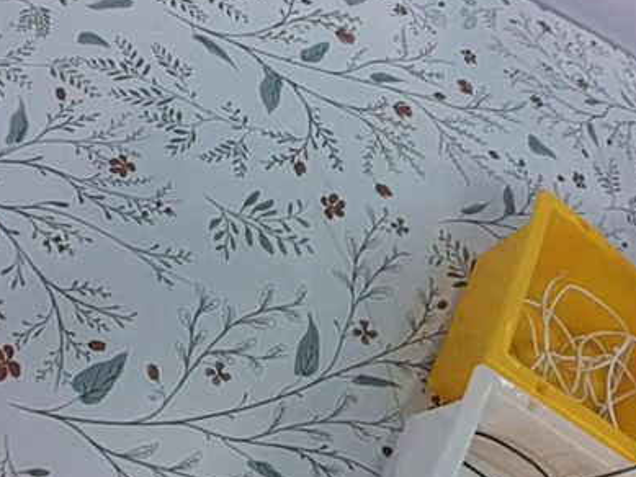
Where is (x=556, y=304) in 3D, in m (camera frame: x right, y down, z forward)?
(0.153, 0.042, 0.333)

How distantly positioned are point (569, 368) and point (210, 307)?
233 millimetres

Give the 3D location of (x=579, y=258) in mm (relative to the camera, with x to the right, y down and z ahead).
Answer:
(157, 12, 309)

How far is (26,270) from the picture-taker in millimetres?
260

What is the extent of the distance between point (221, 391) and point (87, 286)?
8.7 cm

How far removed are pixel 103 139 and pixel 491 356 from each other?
239mm

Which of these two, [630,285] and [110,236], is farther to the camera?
[630,285]

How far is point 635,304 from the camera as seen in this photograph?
12.54 inches

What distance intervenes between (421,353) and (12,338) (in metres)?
0.225

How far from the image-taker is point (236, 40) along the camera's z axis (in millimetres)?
367

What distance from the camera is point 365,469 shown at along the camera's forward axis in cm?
27.9

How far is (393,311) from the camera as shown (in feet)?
1.061

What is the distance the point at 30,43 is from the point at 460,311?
316 mm

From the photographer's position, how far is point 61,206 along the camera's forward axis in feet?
0.916

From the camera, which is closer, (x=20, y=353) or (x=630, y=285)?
(x=20, y=353)

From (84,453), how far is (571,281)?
0.293 meters

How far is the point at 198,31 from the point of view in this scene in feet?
1.179

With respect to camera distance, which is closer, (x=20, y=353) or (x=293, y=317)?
(x=20, y=353)

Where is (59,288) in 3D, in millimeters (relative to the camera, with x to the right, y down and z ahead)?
(-131, 25, 262)

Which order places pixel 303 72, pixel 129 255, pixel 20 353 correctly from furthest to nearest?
pixel 303 72 > pixel 129 255 > pixel 20 353

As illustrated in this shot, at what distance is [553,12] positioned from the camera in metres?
0.570

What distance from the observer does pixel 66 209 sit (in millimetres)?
280

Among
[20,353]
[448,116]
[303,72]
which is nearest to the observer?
[20,353]
